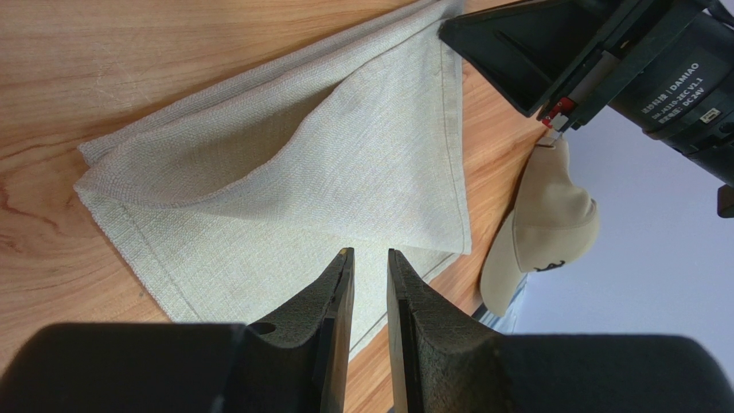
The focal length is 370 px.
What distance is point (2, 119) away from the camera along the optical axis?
0.366 ft

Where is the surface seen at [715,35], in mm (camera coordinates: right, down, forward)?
(162, -82, 175)

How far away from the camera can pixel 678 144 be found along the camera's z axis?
0.20m

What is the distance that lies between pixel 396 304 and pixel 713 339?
748mm

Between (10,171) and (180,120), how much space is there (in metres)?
0.06

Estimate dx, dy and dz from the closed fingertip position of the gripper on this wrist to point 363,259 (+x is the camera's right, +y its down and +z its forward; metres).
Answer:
(-0.006, 0.019, 0.138)

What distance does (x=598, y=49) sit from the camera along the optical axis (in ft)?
0.62

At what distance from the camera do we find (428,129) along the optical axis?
0.963 feet

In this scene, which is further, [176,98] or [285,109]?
[285,109]

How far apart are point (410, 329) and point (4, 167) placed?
13.5cm

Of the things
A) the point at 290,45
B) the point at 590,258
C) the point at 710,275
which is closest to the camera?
the point at 290,45

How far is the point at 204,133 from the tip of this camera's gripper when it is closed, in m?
0.09

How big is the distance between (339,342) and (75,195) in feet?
0.38

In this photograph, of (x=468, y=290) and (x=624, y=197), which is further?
(x=624, y=197)

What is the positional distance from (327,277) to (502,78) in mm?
185

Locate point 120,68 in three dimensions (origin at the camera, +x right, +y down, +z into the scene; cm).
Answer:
(-8.9, -5.0, 12.9)

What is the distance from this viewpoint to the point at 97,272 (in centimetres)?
14.6

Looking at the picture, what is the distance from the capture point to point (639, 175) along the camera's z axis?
0.56 metres

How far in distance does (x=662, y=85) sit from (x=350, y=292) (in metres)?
0.19

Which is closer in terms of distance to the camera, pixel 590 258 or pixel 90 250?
pixel 90 250

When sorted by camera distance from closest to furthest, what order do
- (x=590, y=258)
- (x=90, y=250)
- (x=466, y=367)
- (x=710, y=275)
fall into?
1. (x=466, y=367)
2. (x=90, y=250)
3. (x=710, y=275)
4. (x=590, y=258)

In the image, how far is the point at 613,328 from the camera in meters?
0.68

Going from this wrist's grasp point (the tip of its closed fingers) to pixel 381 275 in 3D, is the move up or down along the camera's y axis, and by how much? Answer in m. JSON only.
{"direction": "down", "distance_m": 0.036}

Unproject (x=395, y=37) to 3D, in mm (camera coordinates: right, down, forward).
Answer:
(14, -105, 227)

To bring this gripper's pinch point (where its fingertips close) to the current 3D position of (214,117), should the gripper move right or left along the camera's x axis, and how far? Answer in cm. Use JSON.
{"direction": "left", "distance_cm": 6.6}

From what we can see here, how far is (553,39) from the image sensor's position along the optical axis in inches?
8.08

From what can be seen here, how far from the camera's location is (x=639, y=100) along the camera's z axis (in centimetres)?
19.5
